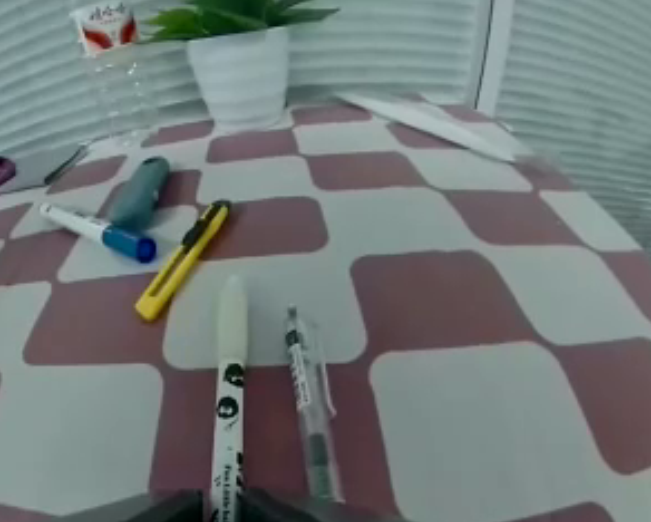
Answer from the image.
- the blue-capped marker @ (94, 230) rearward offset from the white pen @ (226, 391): 0.075 m
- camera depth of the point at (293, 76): 0.437 m
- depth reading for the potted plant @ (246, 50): 0.287 m
